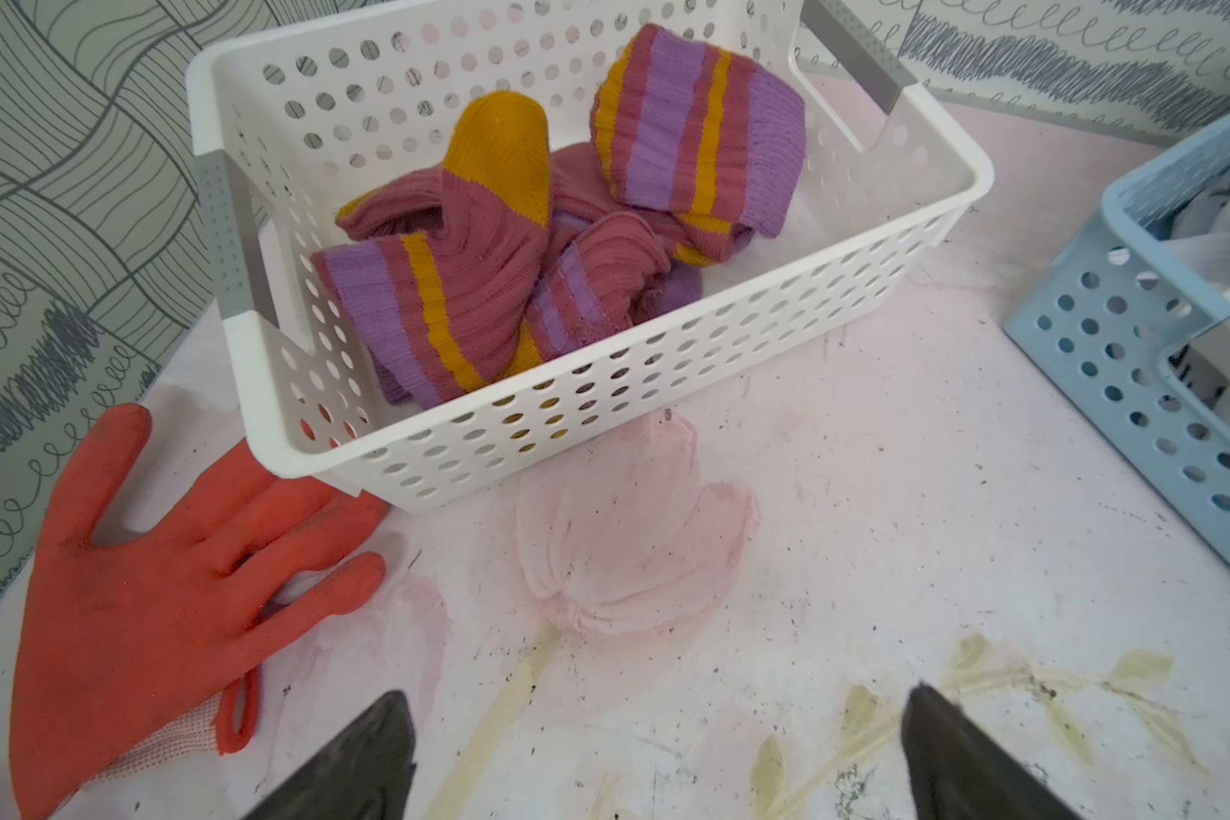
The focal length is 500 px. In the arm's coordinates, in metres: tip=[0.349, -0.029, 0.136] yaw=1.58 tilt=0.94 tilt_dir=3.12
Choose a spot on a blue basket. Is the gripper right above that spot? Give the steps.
Blue basket: pixel (1122, 305)
Spot straight below the gripper: (644, 711)
Offset right in the picture ≈ 0.200 m
Offset up in the picture ≈ 0.143 m
Picture right, in the arm's axes = (cos(yaw), sin(yaw)) = (cos(1.58), sin(1.58)) = (-0.009, 1.000)
Picture up, in the arm's axes = (-sin(yaw), cos(yaw)) = (-1.000, -0.009)
Move = offset right * picture right + offset up * picture up = 0.200 * (-0.009, 1.000) + 0.143 * (-1.000, -0.009) = (-0.145, 0.199) m
Target = tip + move = (0.349, -0.029) + (-0.145, 0.199) = (0.204, 0.170) m
Distance to move = sqrt((-0.145)^2 + 0.199^2) = 0.246 m
Lined up (within 0.02 m)? 0.246 >= 0.02, so no
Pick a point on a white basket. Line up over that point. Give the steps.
White basket: pixel (328, 103)
Spot straight below the gripper: (644, 711)
Offset right in the picture ≈ -0.165 m
Offset up in the picture ≈ 0.258 m
Picture right, in the arm's axes = (cos(yaw), sin(yaw)) = (cos(1.58), sin(1.58)) = (-0.009, 1.000)
Picture up, in the arm's axes = (-sin(yaw), cos(yaw)) = (-1.000, -0.009)
Move = offset right * picture right + offset up * picture up = -0.165 * (-0.009, 1.000) + 0.258 * (-1.000, -0.009) = (-0.257, -0.167) m
Target = tip + move = (0.349, -0.029) + (-0.257, -0.167) = (0.092, -0.196) m
Distance to move = sqrt((-0.257)^2 + (-0.167)^2) = 0.306 m
Already lined up (within 0.02 m)? 0.306 >= 0.02, so no
